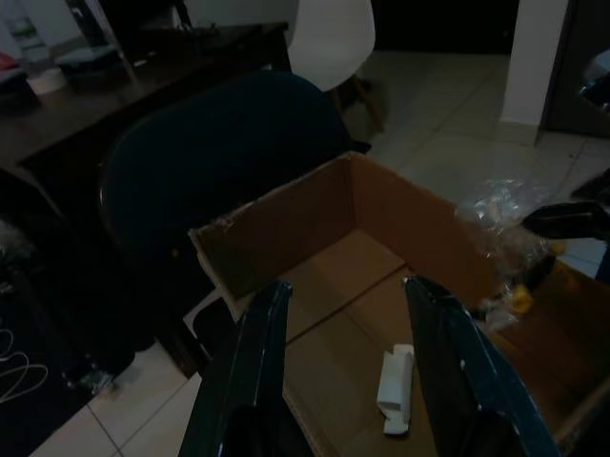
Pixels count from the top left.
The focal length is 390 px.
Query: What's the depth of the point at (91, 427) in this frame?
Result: 100.0 centimetres
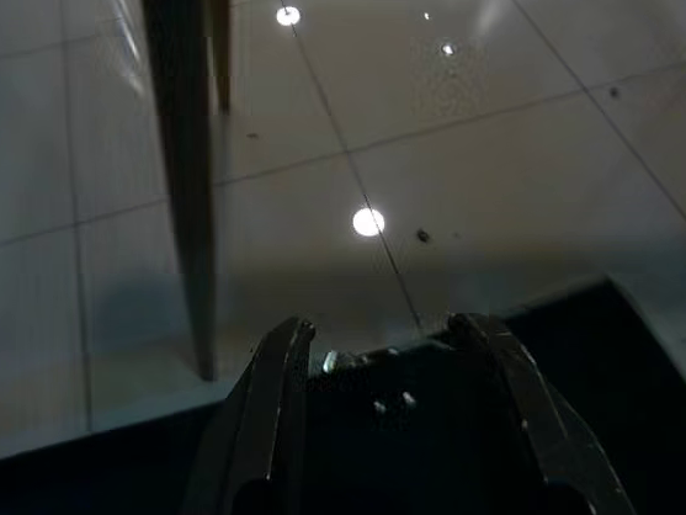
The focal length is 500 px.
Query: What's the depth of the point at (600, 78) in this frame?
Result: 114.9 centimetres
